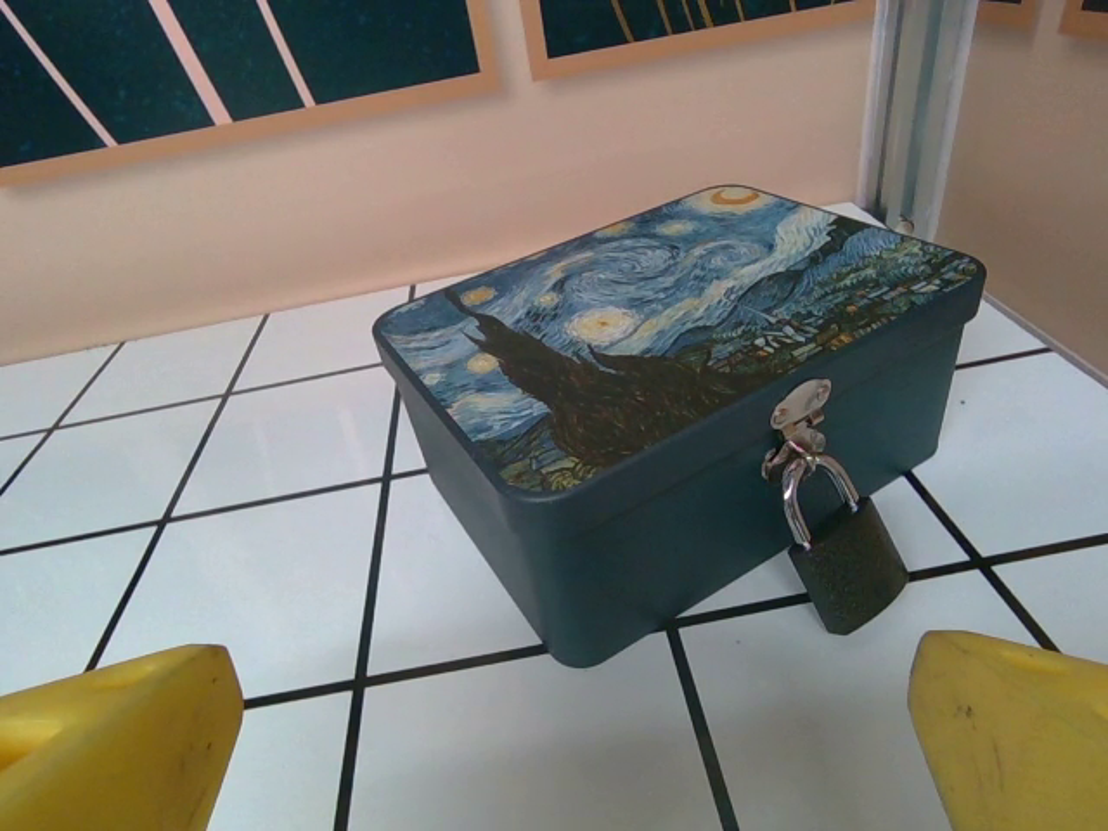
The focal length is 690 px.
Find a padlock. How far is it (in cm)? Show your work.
Pixel: (852, 570)
Edge pixels: (796, 460), (874, 616)
Span in the image = √((874 − 796)² + (616 − 460)²) = 174 px
Physical span ≈ 5.2 cm
Distance from the camera = focal length × physical span / span in the image = 690 × 5.2 / 174 = 20.6 cm
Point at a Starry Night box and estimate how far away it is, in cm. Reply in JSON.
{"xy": [594, 388], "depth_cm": 19.3}
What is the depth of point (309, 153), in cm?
43.7
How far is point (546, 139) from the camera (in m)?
0.448
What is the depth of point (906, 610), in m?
0.205
